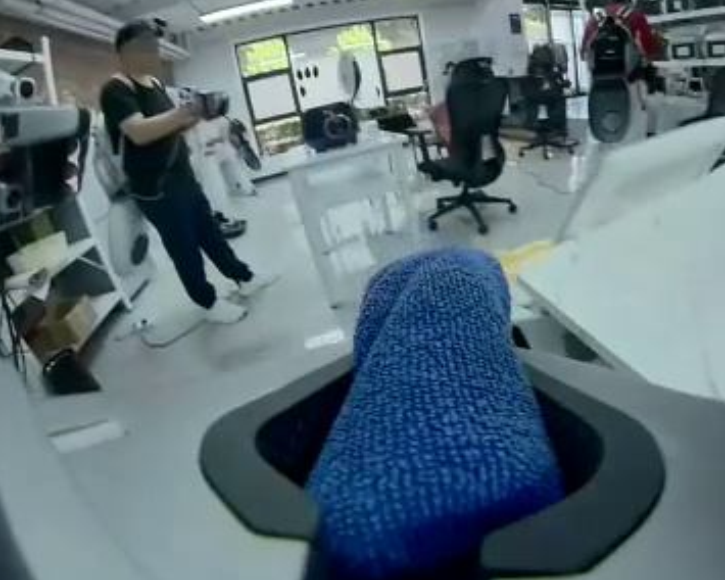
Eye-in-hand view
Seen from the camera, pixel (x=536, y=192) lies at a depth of 2.241 m.
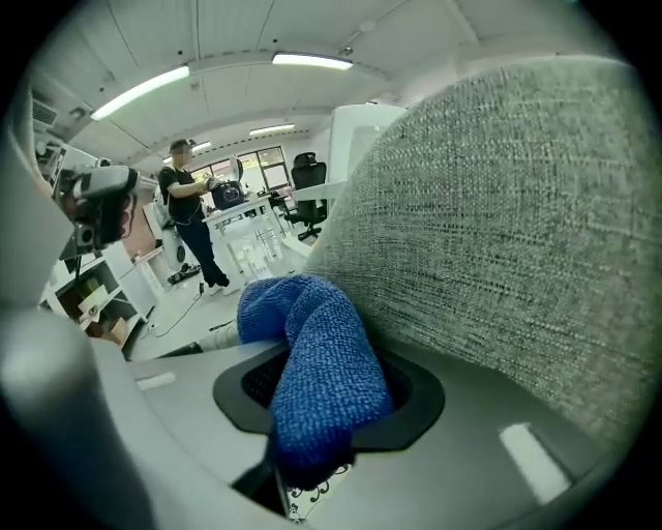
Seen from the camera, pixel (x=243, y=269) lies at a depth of 1.962 m.
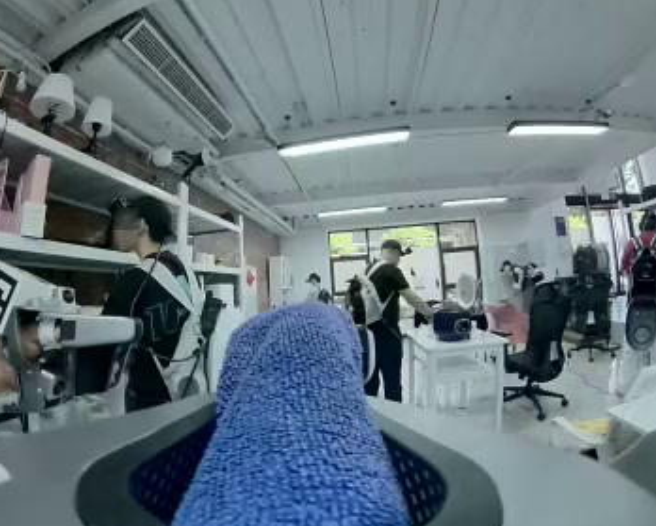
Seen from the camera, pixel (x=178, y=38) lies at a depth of 1.426 m.
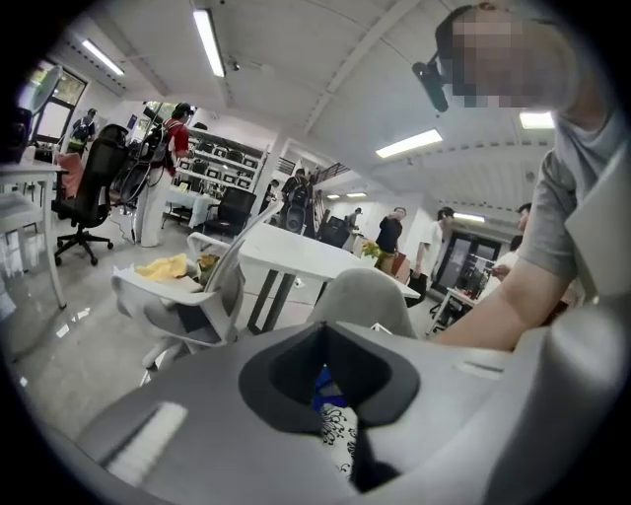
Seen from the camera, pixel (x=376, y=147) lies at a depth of 2.636 m.
